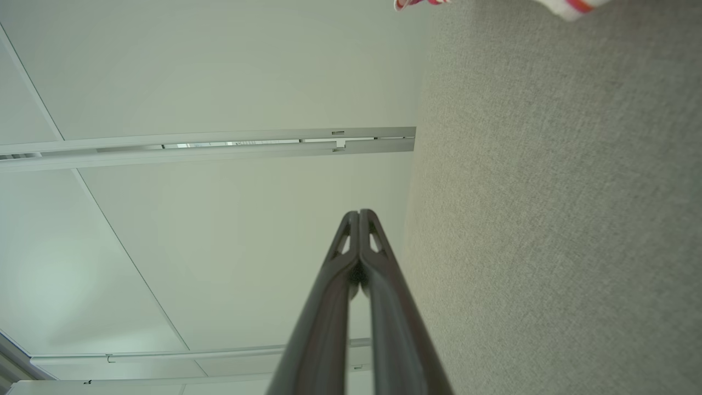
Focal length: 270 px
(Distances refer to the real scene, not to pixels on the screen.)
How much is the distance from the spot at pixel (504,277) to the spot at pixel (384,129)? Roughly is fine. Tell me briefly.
Just about 61 centimeters.

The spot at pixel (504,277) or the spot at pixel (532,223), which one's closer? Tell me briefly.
It looks like the spot at pixel (532,223) is nearer.

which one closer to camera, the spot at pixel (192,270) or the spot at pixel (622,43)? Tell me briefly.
The spot at pixel (622,43) sits closer.

